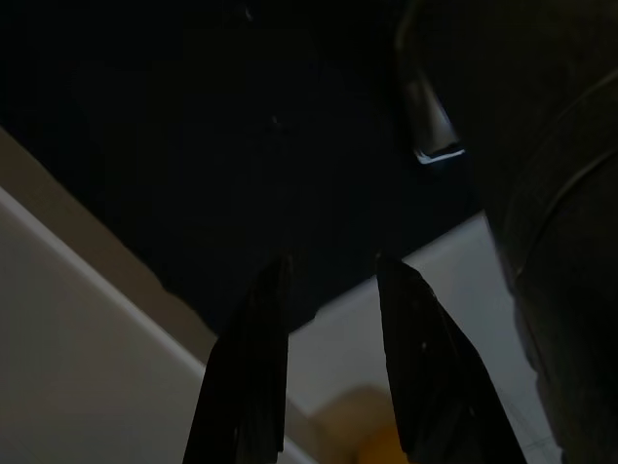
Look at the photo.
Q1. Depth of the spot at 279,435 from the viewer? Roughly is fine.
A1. The camera is 8 centimetres from the spot at 279,435.

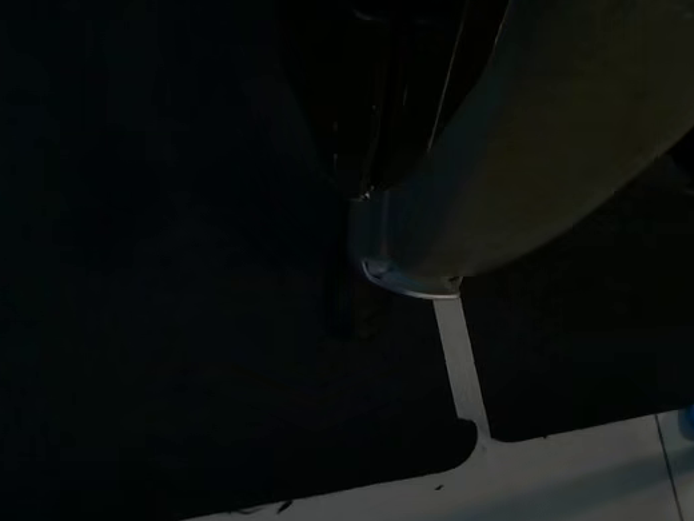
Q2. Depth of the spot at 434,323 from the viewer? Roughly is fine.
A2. The camera is 64 centimetres from the spot at 434,323.

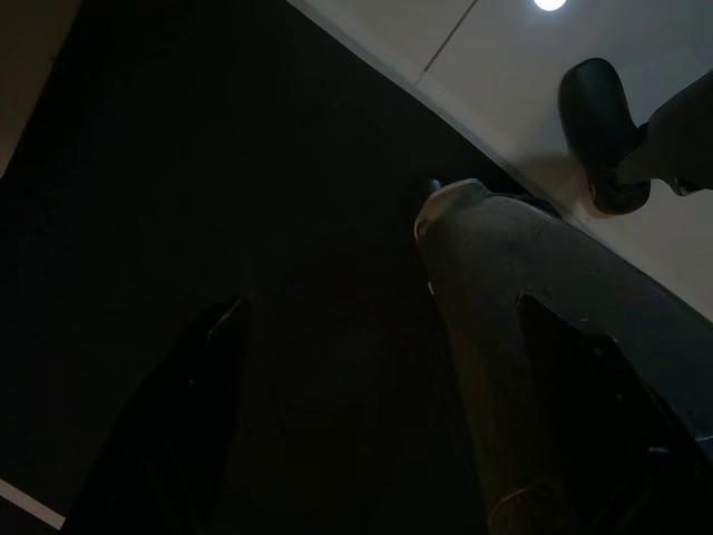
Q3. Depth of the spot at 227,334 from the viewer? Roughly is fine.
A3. The camera is 9 centimetres from the spot at 227,334.

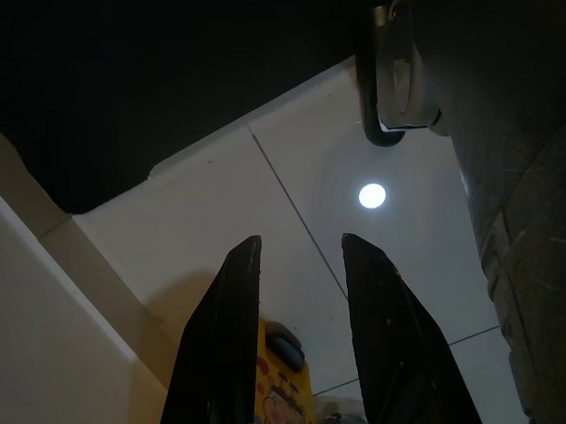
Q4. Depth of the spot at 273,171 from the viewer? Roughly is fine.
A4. The camera is 59 centimetres from the spot at 273,171.

